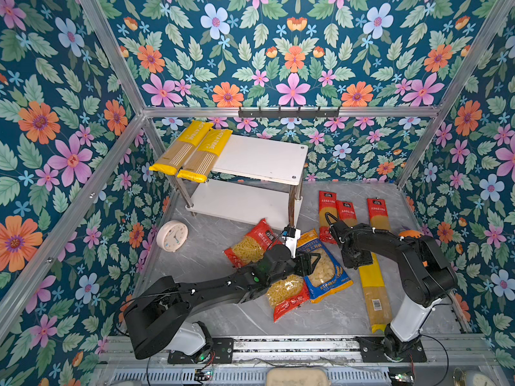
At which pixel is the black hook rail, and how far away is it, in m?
(259, 113), 0.942 m
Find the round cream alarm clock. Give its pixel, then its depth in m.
(171, 235), 0.937 m
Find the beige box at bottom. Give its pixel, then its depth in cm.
(275, 376), 67.4 cm
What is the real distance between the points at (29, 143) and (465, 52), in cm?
128.8
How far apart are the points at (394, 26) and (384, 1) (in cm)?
7.8
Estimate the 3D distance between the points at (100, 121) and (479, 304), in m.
1.40
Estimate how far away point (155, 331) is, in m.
0.42
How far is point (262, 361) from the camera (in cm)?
74.4
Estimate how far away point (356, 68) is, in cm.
83.2
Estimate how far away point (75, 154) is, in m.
0.67
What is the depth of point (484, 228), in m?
0.78
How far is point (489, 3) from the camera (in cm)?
69.8
